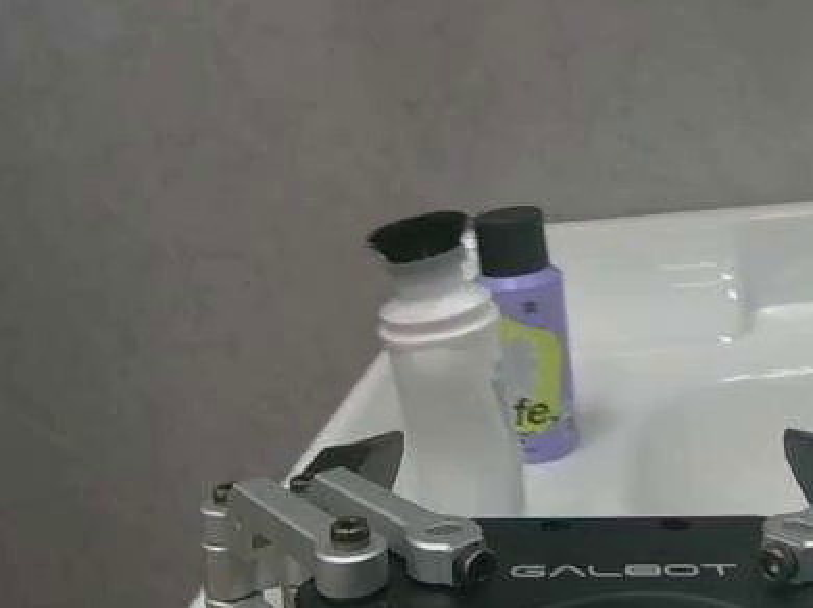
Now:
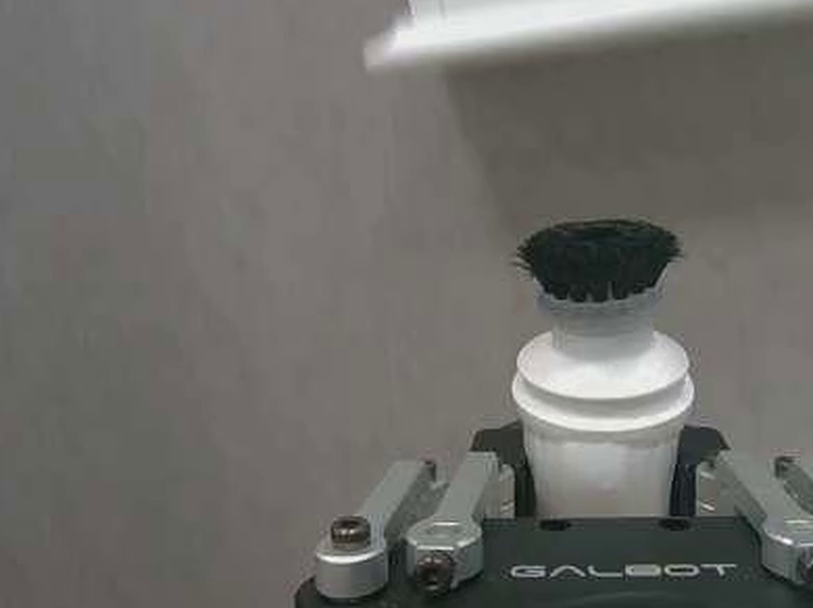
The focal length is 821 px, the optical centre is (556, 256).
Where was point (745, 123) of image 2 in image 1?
out of view
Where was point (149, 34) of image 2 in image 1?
out of view
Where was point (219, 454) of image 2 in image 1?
[35, 158]
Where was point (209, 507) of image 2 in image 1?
[26, 219]
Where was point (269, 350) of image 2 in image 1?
[82, 36]
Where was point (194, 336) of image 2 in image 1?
[4, 23]
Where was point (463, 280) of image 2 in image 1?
out of view
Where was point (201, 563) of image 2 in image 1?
[19, 285]
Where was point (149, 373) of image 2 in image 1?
out of view
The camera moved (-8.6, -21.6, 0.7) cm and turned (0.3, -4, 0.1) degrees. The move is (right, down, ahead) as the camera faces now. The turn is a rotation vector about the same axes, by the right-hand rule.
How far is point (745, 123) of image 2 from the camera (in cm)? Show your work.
Same point in image 1: out of view, so can't triangulate
Depth by eye ≈ 48.8 cm
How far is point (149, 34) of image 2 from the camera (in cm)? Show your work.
Same point in image 1: out of view, so can't triangulate
Depth by eye ≈ 52.6 cm
